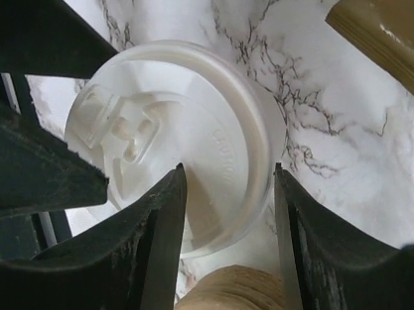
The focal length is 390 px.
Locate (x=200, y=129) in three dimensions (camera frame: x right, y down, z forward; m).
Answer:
(-0.002, -0.010, 0.144)

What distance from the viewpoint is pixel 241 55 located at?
0.26 m

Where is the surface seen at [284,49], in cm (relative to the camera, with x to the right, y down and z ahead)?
(5.0, -6.9, 24.7)

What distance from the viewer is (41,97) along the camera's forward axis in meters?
0.33

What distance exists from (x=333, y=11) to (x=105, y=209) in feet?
0.50

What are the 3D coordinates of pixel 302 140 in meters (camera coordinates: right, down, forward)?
(0.062, -0.009, 0.250)

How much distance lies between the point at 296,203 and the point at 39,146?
74 mm

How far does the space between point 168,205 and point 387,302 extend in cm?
8.0

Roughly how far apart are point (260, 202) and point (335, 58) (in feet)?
0.44

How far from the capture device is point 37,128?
118 mm

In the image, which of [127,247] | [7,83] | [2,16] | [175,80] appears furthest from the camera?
[7,83]

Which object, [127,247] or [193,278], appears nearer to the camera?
[127,247]

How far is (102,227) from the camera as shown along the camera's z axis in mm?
96

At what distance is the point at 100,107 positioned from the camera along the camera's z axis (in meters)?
0.16

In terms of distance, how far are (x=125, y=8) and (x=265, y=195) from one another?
0.21 m

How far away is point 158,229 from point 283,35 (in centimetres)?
18.2

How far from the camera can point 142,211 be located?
0.10 metres

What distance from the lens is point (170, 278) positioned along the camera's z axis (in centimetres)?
12.1

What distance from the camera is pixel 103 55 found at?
0.19 meters

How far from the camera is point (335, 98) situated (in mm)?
239

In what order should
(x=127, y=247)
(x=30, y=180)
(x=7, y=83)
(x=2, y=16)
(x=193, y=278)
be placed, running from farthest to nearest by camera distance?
(x=7, y=83) > (x=193, y=278) > (x=2, y=16) > (x=30, y=180) > (x=127, y=247)

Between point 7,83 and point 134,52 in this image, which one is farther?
point 7,83

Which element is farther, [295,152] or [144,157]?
[295,152]
